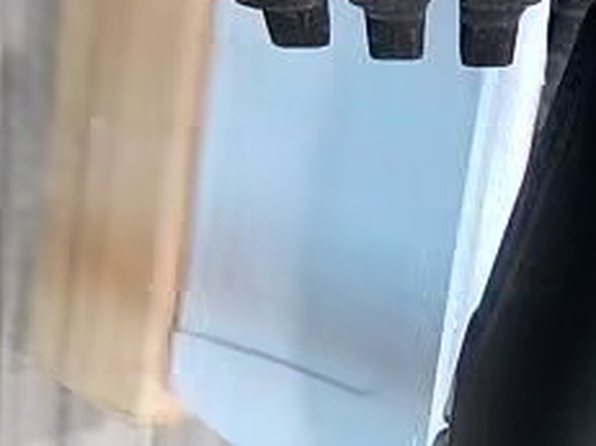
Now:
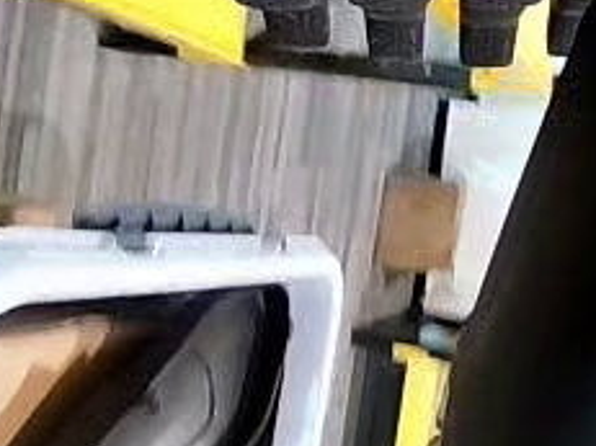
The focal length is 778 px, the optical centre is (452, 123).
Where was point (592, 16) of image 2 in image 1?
on the gripper
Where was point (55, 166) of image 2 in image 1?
out of view
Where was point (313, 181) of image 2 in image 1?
out of view
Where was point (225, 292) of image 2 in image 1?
out of view
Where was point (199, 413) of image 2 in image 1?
out of view
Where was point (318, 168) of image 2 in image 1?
out of view
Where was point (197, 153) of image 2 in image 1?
out of view
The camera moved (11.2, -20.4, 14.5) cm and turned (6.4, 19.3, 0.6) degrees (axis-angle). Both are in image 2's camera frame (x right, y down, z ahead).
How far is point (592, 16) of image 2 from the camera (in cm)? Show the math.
In image 1: it moves with the camera, so can't triangulate
Depth ≈ 6.7 cm
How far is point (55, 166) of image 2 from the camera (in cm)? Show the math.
In image 1: out of view, so can't triangulate
Depth ≈ 93.2 cm
